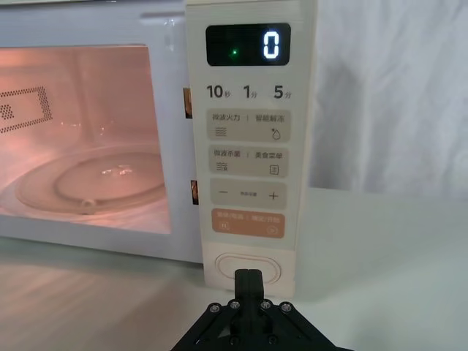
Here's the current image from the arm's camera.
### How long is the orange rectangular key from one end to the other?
58 millimetres.

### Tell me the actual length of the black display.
52 millimetres.

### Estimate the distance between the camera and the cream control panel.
204 millimetres.

